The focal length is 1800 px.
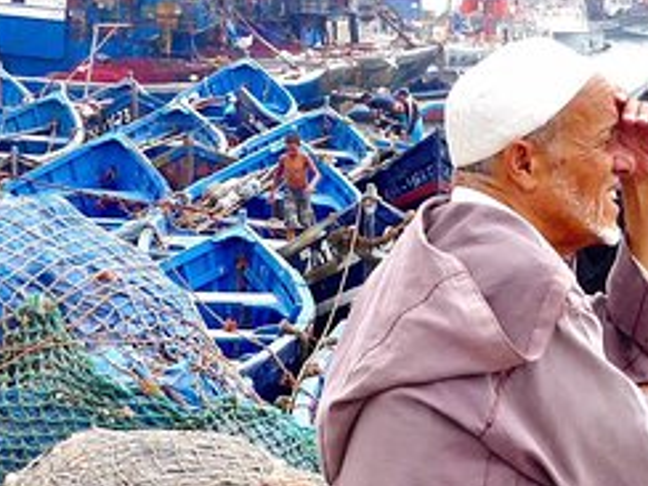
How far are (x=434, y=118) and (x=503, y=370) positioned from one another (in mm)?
21234

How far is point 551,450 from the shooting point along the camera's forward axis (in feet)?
6.54

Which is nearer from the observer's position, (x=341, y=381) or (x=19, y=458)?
(x=341, y=381)

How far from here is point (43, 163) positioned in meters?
17.0

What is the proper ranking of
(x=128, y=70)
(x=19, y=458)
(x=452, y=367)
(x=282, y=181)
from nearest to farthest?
(x=452, y=367) → (x=19, y=458) → (x=282, y=181) → (x=128, y=70)

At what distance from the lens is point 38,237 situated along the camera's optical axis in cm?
574

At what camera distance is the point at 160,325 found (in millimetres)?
5754

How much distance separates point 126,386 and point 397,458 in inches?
137

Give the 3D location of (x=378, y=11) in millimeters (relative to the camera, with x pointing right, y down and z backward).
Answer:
(1104, -4684, -36496)

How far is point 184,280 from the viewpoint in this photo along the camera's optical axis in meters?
11.6

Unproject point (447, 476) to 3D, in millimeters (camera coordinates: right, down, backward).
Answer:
(136, 258, -1983)

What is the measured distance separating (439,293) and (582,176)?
0.30 m

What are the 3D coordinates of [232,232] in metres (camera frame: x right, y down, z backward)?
(-0.61, -0.07, -11.90)

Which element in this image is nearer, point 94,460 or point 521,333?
point 521,333

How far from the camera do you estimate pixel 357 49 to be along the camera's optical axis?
33218mm

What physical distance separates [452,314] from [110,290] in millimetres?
3820

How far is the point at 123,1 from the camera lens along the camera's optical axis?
1155 inches

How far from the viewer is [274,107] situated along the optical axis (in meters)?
24.4

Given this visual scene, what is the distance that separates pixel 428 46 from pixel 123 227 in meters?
22.5

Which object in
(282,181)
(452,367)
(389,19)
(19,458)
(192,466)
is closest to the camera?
(452,367)

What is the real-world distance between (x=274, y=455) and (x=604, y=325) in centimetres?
278

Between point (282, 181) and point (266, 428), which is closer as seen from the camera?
point (266, 428)

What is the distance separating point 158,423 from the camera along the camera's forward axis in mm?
5418
